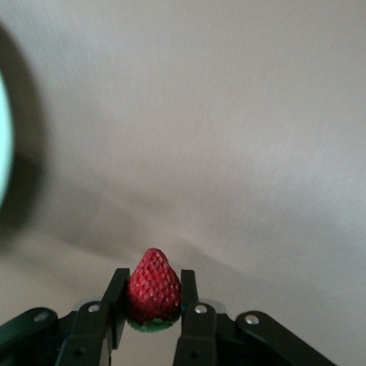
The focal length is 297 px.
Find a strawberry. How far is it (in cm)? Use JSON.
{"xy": [152, 285], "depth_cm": 13.8}
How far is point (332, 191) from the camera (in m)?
0.194
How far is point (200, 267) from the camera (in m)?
0.204
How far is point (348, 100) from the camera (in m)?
0.182
